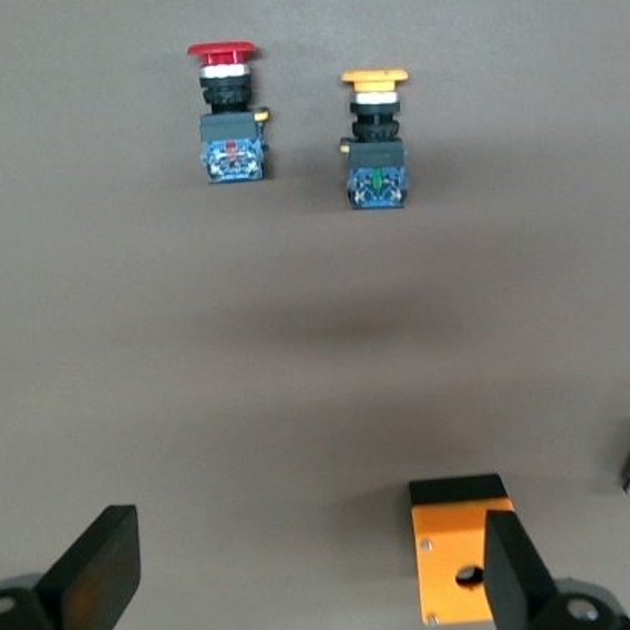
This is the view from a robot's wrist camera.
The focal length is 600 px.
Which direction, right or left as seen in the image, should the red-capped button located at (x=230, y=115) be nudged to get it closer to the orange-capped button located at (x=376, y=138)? right
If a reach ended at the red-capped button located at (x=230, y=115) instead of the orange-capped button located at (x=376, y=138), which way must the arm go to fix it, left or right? right
